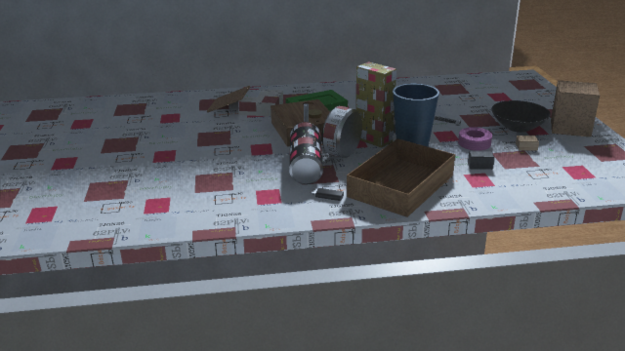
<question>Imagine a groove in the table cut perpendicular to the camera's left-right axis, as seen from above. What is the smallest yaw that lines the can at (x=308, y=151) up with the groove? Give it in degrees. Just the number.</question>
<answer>1</answer>
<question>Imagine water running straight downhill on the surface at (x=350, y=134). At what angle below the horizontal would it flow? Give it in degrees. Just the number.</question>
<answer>90</answer>
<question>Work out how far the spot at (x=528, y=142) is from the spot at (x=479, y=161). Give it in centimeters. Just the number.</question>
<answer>12.0</answer>
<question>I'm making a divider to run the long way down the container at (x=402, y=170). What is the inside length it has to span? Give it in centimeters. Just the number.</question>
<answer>15.3</answer>
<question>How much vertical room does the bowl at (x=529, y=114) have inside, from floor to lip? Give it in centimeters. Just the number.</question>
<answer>2.9</answer>
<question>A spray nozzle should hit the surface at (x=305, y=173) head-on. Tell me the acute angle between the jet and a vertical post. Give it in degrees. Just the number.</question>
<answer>90</answer>
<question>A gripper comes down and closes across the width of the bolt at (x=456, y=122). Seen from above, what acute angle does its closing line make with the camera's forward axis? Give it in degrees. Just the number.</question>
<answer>32</answer>
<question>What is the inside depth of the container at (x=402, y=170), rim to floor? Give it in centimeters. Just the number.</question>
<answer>3.7</answer>
